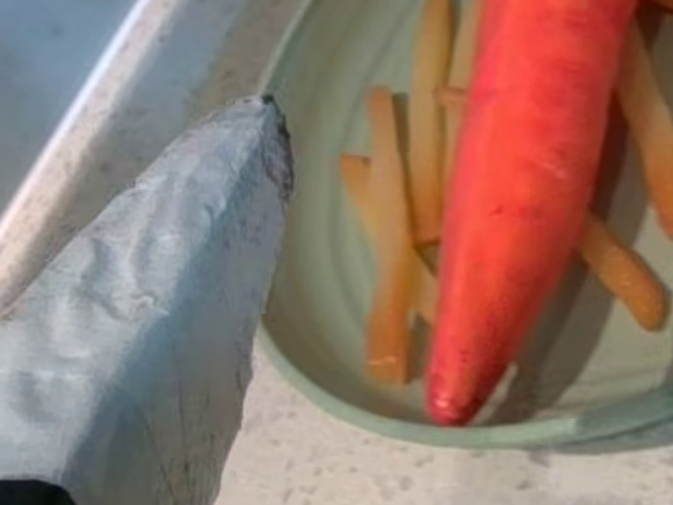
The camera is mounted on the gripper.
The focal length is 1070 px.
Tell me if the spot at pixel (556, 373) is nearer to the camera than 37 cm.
yes
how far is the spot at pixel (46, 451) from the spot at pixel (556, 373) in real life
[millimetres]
That's roughly 136 mm.
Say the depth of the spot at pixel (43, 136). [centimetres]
32.1 cm from the camera.
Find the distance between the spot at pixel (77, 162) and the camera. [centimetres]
Depth: 31.2 cm.
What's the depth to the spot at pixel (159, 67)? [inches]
About 12.9 in from the camera.
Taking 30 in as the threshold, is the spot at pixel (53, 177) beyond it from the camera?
no
